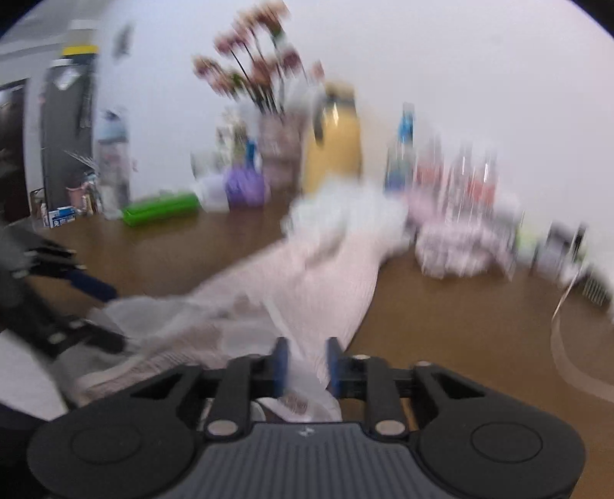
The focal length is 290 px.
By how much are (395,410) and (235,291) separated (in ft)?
0.852

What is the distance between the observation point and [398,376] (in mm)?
85

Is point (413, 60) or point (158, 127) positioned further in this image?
point (158, 127)

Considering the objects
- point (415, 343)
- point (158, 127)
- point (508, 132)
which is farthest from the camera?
point (158, 127)

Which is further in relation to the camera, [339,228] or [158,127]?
[158,127]

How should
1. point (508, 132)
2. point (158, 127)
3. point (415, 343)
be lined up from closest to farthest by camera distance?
point (415, 343)
point (508, 132)
point (158, 127)

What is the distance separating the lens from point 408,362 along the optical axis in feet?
0.820

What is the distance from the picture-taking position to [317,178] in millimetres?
699

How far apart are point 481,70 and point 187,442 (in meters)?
0.832

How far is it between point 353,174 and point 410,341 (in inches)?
21.48

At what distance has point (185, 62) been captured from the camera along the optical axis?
1.007 metres

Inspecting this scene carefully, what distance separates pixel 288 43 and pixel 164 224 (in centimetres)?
73.2

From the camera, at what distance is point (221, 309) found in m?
0.269

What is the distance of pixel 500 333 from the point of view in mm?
298

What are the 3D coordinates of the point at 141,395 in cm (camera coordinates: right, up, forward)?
(-4.6, -3.2, 6.6)

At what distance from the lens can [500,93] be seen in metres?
0.468

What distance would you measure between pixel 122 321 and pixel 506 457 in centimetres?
27.4

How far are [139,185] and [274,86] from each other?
4.413 feet

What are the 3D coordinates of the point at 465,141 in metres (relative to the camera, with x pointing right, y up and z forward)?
(0.396, 0.346, 0.576)

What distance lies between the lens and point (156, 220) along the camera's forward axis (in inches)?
19.93

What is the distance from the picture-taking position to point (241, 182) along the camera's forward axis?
600mm

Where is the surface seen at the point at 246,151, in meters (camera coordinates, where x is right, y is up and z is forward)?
(-0.181, 0.386, 0.794)

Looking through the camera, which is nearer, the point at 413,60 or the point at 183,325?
the point at 183,325
